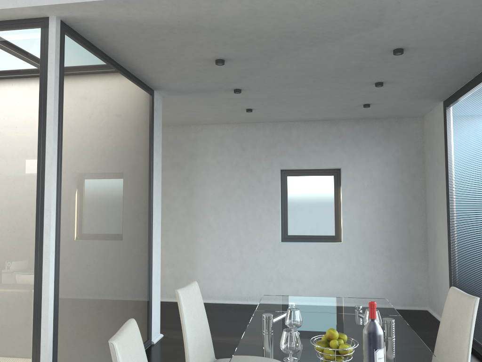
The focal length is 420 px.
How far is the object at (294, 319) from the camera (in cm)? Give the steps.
Opposite edges: (293, 307), (293, 329)
True size ≈ 11.7 cm
Size in pixels = 329 − 307 = 22 px
Depth = focal length × true size ÷ size in pixels = 420 × 11.7 ÷ 22 = 223.4 cm
